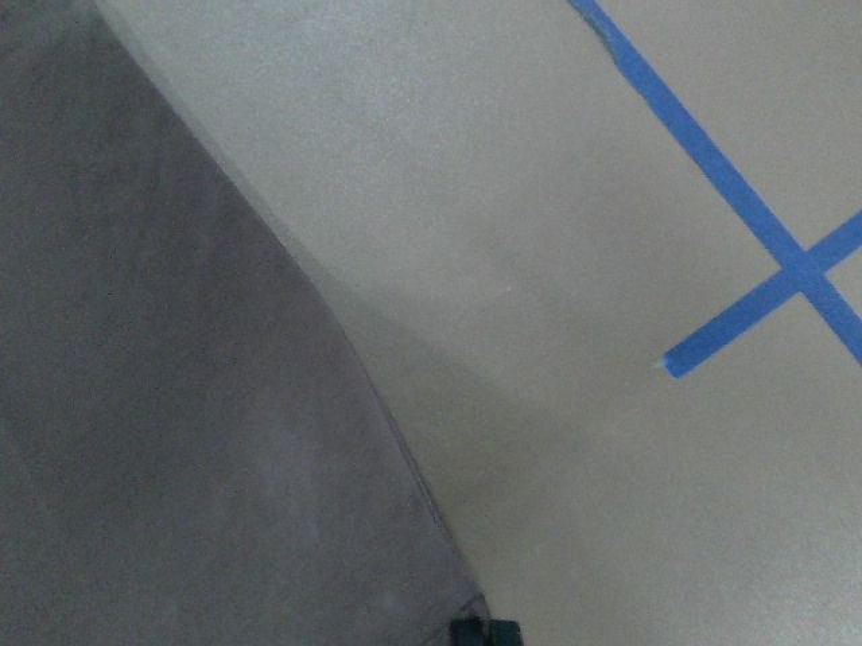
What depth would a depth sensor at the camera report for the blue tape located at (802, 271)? About 0.223 meters.
